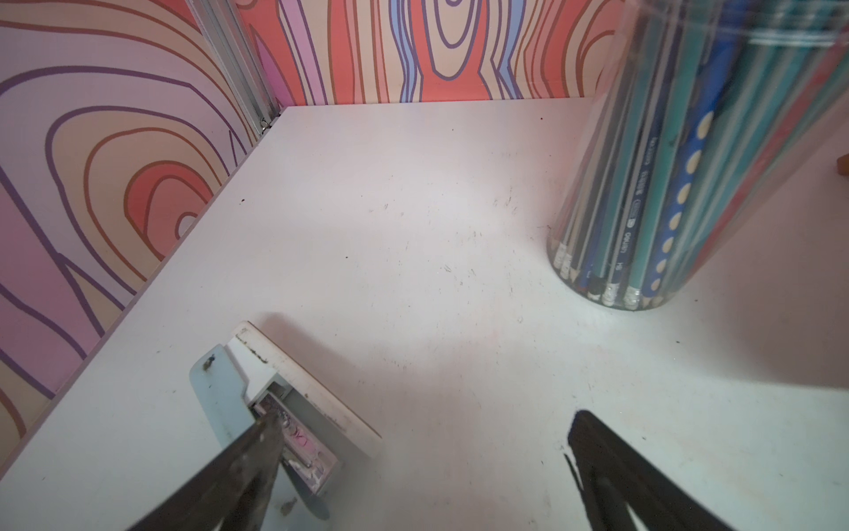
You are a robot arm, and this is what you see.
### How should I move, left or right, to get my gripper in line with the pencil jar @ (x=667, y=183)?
right

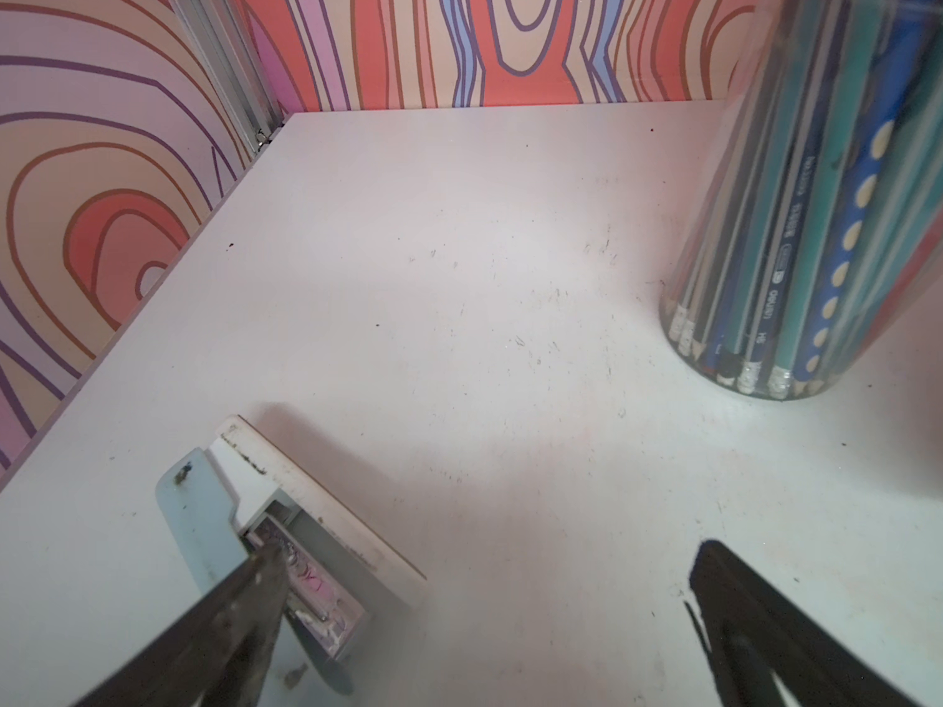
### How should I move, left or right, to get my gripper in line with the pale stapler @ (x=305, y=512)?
left

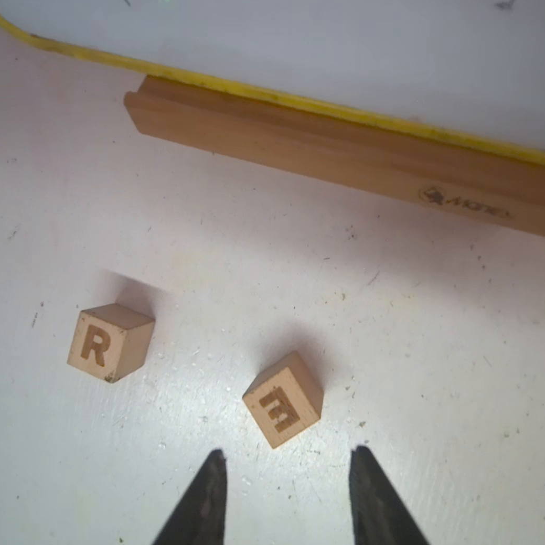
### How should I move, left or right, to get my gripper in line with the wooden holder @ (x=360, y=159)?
right

